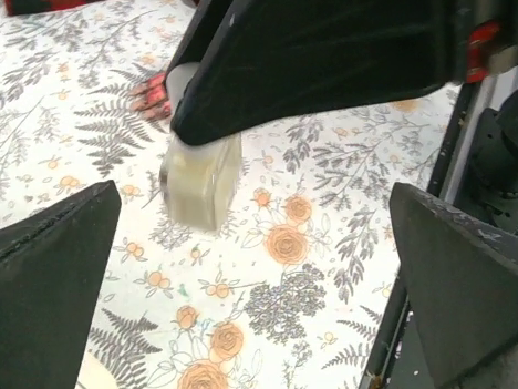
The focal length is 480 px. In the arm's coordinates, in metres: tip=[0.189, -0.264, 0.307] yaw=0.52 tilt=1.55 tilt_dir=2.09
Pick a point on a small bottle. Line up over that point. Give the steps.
Small bottle: pixel (200, 170)
Spot straight below the gripper: (194, 386)
Offset right in the picture ≈ -0.016 m
Offset up in the picture ≈ 0.008 m
Picture right, in the arm's axes = (cos(yaw), sin(yaw)) = (cos(0.52), sin(0.52)) = (0.868, 0.497)
Picture up, in the arm's axes = (-sin(yaw), cos(yaw)) = (-0.497, 0.868)
Move = offset right * picture right + offset up * picture up = -0.016 * (0.868, 0.497) + 0.008 * (-0.497, 0.868) = (-0.018, -0.001) m
Target = tip + move = (0.189, -0.264) + (-0.018, -0.001) = (0.171, -0.265) m
Distance to move = sqrt((-0.018)^2 + (-0.001)^2) = 0.018 m
Lined up already (within 0.02 m)? 0.018 < 0.02, so yes
